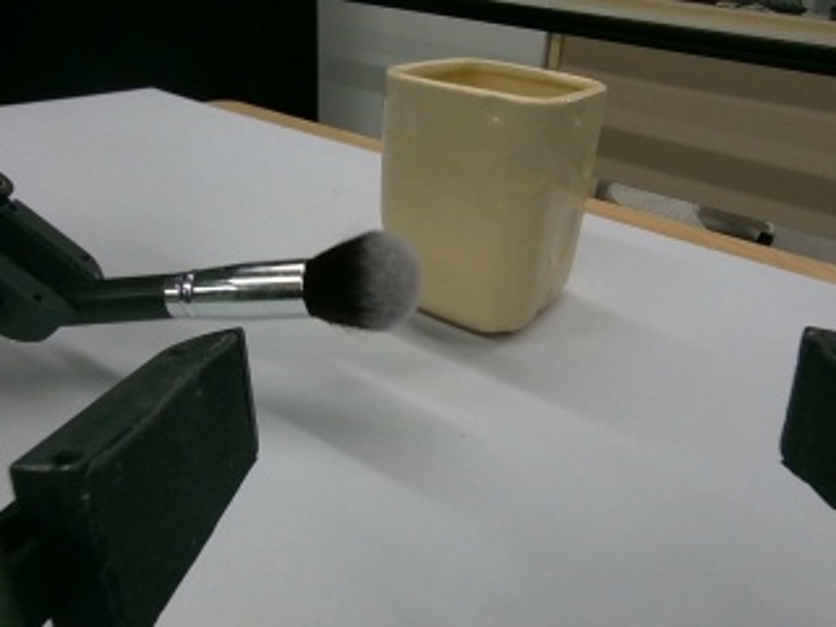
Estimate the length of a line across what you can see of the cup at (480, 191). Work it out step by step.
Actual size ≈ 13.4 cm
Opposite edges: (460, 326), (500, 62)
Size in pixels = √((500 - 460)² + (326 - 62)²) = 267 px
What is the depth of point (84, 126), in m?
0.494
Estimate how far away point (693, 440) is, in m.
0.221
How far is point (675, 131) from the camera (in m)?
1.350
